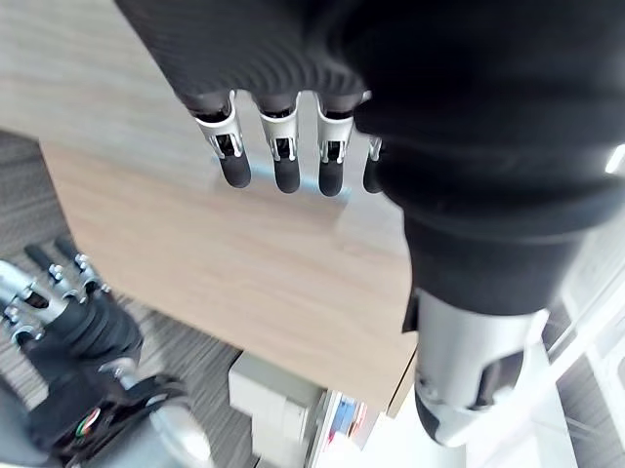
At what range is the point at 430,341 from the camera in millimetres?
74

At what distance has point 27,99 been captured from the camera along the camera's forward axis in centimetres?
59.8

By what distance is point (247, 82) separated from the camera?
7.4cm

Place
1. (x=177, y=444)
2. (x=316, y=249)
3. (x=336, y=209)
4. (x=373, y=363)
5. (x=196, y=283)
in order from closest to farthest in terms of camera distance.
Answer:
(x=177, y=444) → (x=336, y=209) → (x=316, y=249) → (x=373, y=363) → (x=196, y=283)

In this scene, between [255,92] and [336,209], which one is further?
[336,209]

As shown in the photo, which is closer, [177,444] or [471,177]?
[471,177]

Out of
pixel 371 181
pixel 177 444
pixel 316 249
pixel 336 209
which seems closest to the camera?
pixel 371 181

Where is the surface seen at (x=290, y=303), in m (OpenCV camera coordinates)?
(-0.064, 0.121, 0.600)

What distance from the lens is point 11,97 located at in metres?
0.602

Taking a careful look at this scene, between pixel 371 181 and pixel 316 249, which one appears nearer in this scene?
pixel 371 181

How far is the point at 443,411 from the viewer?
0.076 meters

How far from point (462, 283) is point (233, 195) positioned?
49.8cm

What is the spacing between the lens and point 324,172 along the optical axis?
0.172 metres

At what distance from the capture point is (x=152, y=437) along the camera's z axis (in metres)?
0.223

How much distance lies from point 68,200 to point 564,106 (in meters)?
0.962

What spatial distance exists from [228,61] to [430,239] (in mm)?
59

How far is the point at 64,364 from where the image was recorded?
10.02 inches

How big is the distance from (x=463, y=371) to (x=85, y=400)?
27.9 cm

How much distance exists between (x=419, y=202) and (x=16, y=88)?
89.4 centimetres

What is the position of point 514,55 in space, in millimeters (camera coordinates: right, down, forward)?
(24, -24, 38)

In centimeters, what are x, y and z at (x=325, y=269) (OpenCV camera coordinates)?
(0.6, 4.5, 51.8)

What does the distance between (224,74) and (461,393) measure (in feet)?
0.312

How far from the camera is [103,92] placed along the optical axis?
529 millimetres
